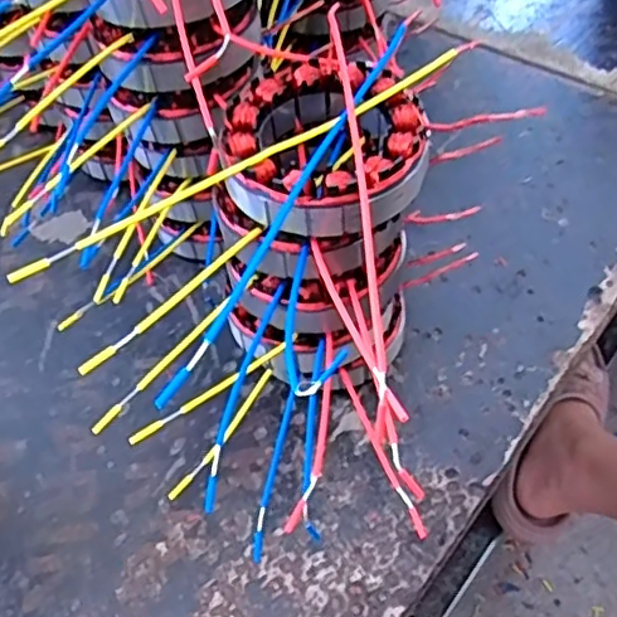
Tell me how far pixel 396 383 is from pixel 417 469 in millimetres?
54

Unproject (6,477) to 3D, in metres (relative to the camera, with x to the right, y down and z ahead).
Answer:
(-0.160, 0.090, 0.390)

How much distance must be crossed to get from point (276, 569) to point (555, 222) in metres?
0.282

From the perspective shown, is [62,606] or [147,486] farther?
[147,486]

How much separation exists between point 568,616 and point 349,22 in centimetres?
70.1

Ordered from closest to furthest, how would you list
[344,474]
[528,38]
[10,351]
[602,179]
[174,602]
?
1. [174,602]
2. [344,474]
3. [10,351]
4. [602,179]
5. [528,38]

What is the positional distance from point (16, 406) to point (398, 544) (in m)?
0.226

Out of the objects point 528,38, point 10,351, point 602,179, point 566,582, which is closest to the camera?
point 10,351

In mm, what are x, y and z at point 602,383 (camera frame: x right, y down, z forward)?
(308, 79, 780)

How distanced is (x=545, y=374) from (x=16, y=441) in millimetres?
293

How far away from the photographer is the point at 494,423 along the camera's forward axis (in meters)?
0.392

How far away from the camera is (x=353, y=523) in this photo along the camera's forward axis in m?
0.364

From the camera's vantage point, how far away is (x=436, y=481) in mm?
374

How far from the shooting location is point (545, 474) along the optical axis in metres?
0.715

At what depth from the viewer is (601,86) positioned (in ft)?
1.829

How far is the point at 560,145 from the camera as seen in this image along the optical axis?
525mm

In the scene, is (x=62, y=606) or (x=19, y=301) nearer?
(x=62, y=606)

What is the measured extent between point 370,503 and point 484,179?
24.4 cm

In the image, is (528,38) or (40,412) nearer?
(40,412)

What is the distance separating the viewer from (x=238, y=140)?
306 millimetres

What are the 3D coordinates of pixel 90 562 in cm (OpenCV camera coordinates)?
(-10.7, 12.4, 36.0)

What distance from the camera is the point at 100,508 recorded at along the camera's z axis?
1.238 ft

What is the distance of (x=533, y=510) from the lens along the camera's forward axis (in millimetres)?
727
